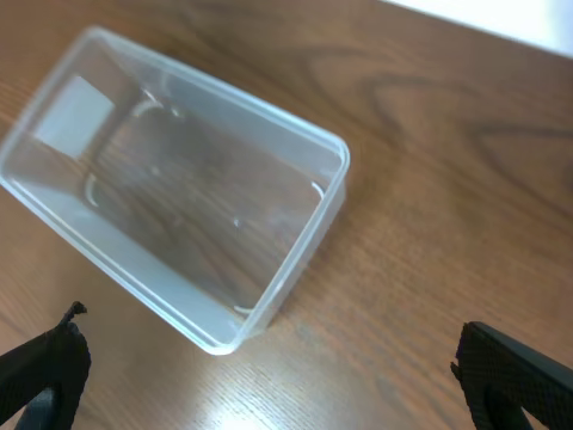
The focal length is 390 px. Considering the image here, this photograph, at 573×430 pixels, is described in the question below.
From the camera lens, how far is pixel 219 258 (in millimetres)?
395

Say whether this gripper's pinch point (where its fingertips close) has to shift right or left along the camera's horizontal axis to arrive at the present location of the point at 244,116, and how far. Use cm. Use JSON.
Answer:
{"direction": "left", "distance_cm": 3.6}

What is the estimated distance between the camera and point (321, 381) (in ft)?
1.129

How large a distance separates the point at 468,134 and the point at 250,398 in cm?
31.8

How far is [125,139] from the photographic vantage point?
463 millimetres

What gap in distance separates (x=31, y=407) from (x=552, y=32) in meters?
0.445

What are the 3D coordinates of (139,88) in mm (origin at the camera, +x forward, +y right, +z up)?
(466, -182, 155)

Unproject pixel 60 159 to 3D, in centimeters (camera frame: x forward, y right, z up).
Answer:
(47.9, -28.9, 7.1)

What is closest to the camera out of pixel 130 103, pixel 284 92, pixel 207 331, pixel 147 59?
pixel 207 331

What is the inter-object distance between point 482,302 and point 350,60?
10.71 inches

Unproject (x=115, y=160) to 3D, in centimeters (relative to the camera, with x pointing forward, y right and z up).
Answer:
(45.8, -20.7, 6.6)

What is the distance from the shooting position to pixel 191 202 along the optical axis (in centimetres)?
41.9

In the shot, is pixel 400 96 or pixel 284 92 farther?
pixel 284 92

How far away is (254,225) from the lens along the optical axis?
0.395 m

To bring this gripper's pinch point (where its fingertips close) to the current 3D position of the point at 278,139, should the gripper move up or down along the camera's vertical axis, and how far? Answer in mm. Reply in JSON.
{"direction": "up", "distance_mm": 106}

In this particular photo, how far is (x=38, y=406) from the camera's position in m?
0.080

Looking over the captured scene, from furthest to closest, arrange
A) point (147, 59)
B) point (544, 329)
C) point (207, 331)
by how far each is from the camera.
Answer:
point (147, 59) → point (544, 329) → point (207, 331)

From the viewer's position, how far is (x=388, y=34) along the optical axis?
1.360 ft

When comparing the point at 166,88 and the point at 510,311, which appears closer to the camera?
the point at 510,311

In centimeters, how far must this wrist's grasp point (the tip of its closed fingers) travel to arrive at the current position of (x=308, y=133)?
23.4

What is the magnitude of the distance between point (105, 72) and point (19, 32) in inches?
11.18

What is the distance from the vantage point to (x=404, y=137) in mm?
383

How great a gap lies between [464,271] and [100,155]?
0.420 meters

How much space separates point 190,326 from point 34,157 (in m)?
0.257

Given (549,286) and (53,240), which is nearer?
(549,286)

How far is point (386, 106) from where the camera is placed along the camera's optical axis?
395 millimetres

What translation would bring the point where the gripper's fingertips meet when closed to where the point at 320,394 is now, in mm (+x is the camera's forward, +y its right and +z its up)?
(247, 34, -123)
